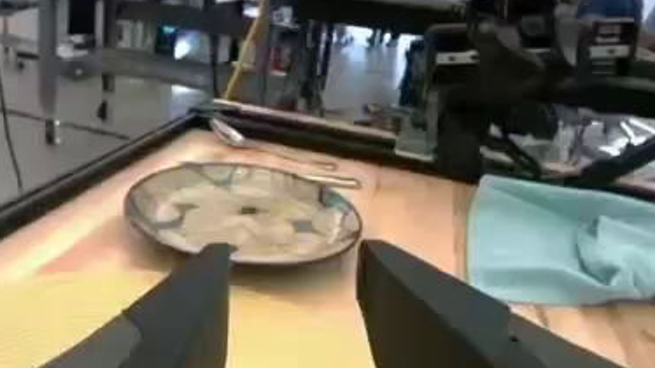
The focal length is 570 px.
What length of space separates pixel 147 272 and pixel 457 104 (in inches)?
18.20

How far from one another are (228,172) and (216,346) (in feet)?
1.76

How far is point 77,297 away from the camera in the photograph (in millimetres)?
387

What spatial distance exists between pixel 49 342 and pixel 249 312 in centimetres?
13.8

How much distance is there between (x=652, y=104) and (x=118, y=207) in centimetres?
53.3

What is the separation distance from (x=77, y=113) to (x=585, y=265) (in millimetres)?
3308

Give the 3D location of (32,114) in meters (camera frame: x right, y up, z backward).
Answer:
(-1.755, 0.411, -3.153)

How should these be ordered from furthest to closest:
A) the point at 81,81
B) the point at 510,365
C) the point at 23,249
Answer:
the point at 81,81 → the point at 23,249 → the point at 510,365

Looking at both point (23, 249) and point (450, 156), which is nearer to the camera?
point (23, 249)

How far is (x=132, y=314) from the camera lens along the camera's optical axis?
7.1 cm

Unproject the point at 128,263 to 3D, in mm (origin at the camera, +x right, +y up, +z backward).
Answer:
(-161, -64, -441)

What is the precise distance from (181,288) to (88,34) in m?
3.90

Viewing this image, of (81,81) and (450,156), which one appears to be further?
(81,81)

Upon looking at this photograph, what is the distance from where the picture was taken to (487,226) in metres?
0.60

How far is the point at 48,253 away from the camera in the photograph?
17.05 inches

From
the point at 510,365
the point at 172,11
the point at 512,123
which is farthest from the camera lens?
the point at 172,11

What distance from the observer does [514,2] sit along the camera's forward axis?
1.913 feet

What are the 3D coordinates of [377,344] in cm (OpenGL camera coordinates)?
(0.8, -2.7, -9.8)

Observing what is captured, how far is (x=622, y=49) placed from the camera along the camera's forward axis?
57.1cm

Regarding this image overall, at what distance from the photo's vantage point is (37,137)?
2867 millimetres

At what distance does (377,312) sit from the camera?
0.10 metres

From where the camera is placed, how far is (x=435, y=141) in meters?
0.77

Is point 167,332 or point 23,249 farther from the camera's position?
point 23,249
